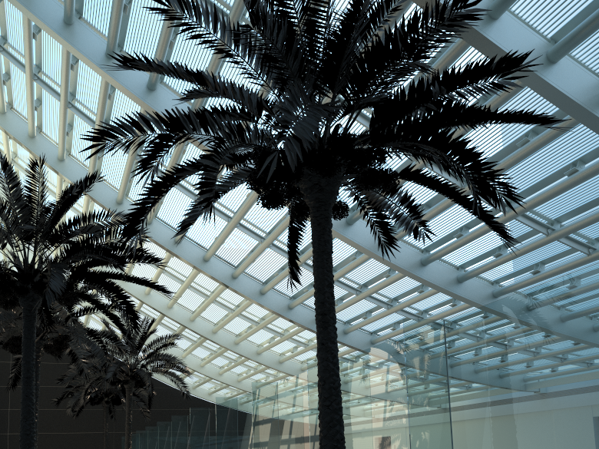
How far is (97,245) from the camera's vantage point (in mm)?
12023

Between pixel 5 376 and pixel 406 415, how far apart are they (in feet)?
101

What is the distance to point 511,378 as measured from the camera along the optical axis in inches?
243

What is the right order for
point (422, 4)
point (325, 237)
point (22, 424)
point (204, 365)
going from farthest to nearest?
1. point (204, 365)
2. point (22, 424)
3. point (422, 4)
4. point (325, 237)

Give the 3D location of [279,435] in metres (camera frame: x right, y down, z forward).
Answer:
(-0.37, 3.87, 11.96)

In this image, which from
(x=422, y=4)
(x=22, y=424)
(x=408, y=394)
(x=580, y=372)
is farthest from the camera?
(x=22, y=424)

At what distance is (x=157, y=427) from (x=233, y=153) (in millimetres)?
16134

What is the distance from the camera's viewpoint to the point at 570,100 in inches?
359

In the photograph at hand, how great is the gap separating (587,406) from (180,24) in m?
5.29

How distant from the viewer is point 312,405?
31.0ft

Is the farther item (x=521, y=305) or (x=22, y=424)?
(x=22, y=424)

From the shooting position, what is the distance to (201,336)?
82.3 ft

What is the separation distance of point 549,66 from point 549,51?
18 centimetres

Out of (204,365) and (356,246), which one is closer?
(356,246)

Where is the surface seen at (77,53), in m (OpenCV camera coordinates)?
(-4.28, -3.23, 13.66)

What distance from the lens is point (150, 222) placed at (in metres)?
19.2

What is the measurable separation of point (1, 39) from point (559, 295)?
14.8 m

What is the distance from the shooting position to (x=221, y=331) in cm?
2523

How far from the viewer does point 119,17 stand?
499 inches

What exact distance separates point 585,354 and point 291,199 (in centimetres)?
419

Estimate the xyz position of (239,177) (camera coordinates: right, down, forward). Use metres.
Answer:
(-0.77, -0.59, 8.89)

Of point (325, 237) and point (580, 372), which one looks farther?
point (325, 237)

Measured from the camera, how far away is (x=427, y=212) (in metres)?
13.1
